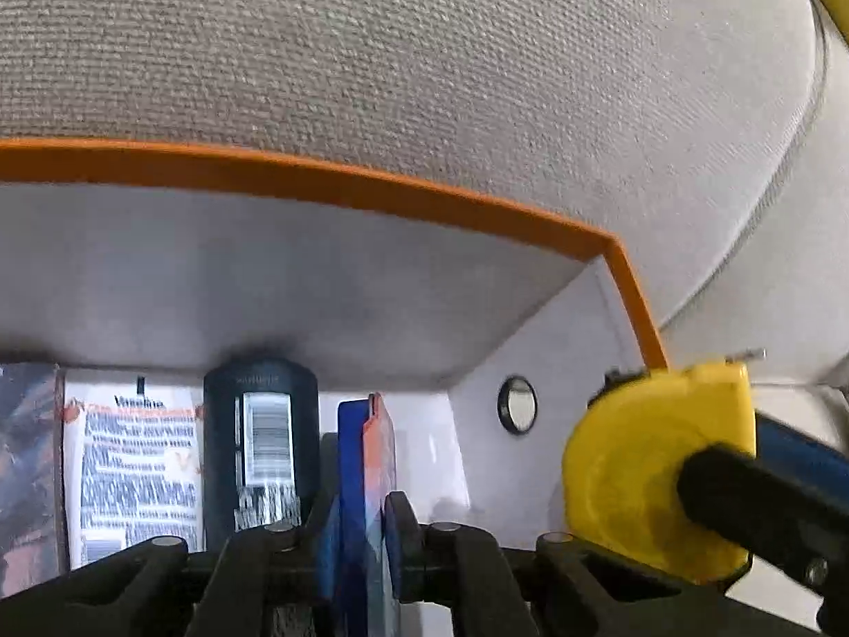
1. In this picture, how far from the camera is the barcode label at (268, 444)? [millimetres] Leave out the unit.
150
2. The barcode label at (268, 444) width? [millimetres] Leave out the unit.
14
